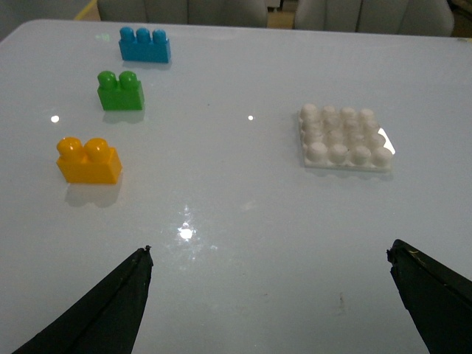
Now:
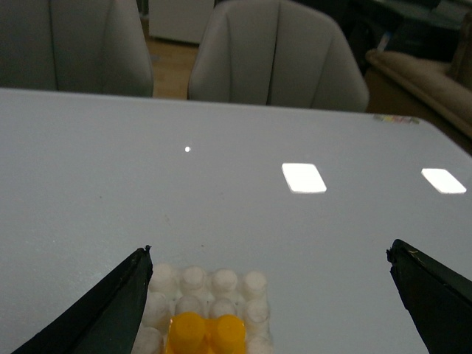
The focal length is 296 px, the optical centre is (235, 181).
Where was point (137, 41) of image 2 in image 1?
out of view
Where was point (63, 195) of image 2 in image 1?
[233, 76]
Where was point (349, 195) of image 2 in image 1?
[432, 87]
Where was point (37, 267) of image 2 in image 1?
[234, 106]
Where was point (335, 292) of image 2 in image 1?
[422, 132]
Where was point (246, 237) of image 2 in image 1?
[357, 103]
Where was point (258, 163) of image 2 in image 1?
[358, 66]
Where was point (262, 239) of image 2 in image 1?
[368, 104]
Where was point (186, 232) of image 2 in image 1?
[316, 98]
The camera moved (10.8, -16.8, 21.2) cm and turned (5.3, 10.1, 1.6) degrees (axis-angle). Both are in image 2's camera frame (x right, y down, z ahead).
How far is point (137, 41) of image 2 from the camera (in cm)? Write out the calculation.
Same point in image 1: out of view, so can't triangulate
Depth ≈ 63.6 cm
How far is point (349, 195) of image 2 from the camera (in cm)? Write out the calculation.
Same point in image 1: (432, 87)
Lens distortion: small
Without the rotation = (432, 87) rotated by (-5.3, -10.1, -1.6) degrees = (358, 119)
Parallax in y = 119 - 195 = -76 px
Pixels from centre = 119 - 181 = -62 px
Depth = (focal length * move down - pixels from centre * move ahead) / parallax = (296 * (-16.8) - (-62) * 21.2) / (-76) = (-4972.8 - (-1314.4)) / (-76) = -3658.4 / (-76) = 48.1 cm
